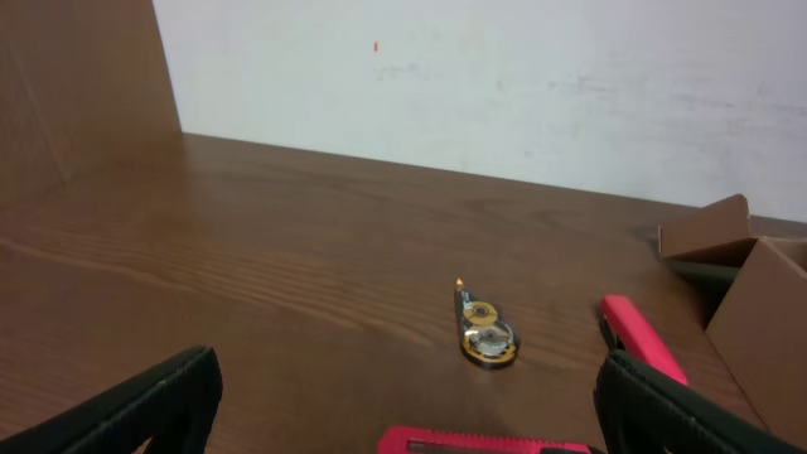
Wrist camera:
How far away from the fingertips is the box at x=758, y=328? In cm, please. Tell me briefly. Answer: About 32.8 centimetres.
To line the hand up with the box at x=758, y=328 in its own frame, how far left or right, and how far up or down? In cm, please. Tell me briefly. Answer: Move the gripper 25.7 centimetres right and 12.3 centimetres down.
